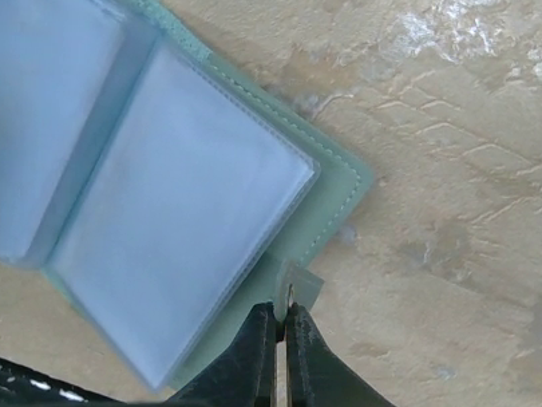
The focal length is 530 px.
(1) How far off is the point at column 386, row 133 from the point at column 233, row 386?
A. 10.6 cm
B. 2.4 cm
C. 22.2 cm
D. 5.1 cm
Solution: A
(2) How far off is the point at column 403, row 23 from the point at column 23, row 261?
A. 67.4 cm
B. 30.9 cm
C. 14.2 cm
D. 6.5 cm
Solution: C
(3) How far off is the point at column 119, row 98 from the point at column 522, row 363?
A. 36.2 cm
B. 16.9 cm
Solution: B
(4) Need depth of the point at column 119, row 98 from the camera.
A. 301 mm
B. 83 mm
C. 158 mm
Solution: C
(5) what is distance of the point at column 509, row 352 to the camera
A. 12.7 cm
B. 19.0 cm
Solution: B
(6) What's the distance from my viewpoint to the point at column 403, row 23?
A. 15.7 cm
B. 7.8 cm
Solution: A
